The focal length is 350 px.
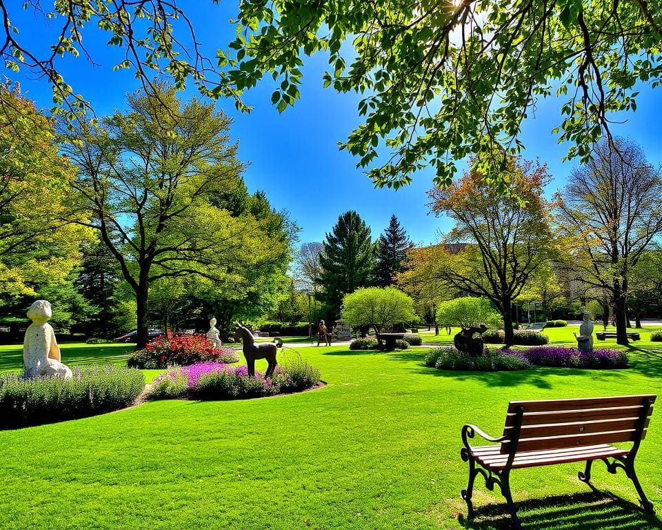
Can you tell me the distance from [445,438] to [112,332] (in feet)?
144

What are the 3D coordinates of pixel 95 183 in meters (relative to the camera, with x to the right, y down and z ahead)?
(-11.36, -3.91, 17.08)

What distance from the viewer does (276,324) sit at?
48094 mm

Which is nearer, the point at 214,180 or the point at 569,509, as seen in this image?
the point at 569,509

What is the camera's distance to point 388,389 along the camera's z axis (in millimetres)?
9383

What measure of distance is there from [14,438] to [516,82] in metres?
9.98

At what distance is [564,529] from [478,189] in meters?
19.9

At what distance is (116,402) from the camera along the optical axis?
796 centimetres

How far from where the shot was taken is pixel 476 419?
21.3 ft

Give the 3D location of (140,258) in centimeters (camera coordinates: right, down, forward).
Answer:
(-1064, -37, 1977)

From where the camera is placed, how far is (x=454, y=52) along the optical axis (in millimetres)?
5375

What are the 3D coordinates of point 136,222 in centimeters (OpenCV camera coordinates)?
(-1136, -247, 2064)

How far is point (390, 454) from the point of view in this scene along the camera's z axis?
493cm

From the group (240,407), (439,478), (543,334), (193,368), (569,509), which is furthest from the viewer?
(543,334)

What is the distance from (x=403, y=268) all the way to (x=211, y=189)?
3474 cm

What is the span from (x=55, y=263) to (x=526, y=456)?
73.6 ft

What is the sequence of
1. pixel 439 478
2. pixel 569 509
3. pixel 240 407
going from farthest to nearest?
pixel 240 407
pixel 439 478
pixel 569 509

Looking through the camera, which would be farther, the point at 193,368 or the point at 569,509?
the point at 193,368

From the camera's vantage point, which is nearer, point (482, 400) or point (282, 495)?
point (282, 495)

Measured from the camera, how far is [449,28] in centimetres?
404

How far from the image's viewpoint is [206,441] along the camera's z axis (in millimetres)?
5582

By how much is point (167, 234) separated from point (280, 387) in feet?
45.2

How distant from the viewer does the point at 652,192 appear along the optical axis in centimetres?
2222
